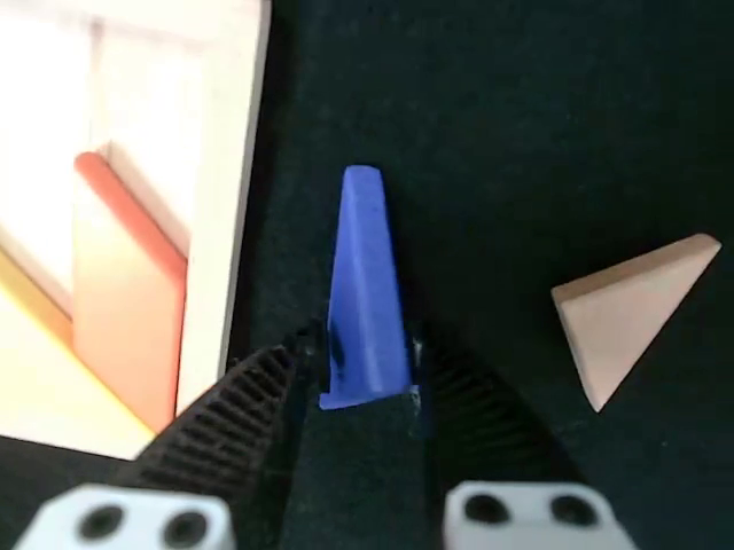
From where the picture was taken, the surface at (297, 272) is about 125 millimeters away.
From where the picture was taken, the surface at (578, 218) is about 117 millimeters away.
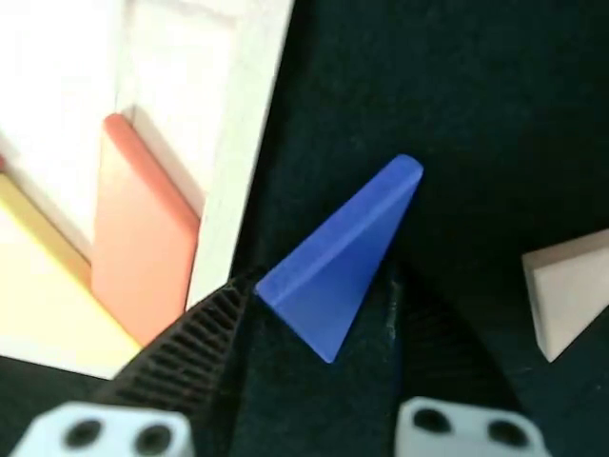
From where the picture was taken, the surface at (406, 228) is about 113 millimeters away.
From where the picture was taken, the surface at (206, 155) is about 105 millimeters away.
